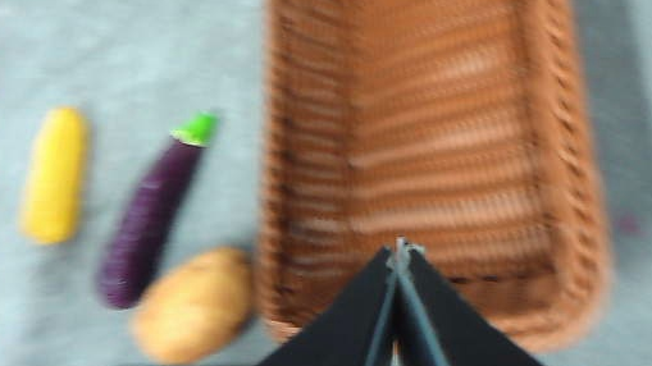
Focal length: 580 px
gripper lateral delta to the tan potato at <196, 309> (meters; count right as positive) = -0.129
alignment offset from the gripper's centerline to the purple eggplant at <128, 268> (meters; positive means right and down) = (-0.203, +0.166)
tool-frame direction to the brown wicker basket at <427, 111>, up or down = down
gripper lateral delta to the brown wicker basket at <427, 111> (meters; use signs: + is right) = +0.014
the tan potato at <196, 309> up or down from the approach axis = down
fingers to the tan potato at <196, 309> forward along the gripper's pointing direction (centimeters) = 18.4
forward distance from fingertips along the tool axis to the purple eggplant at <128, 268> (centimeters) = 25.3
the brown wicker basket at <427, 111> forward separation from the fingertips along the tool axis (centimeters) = 21.6
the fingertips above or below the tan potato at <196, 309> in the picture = above
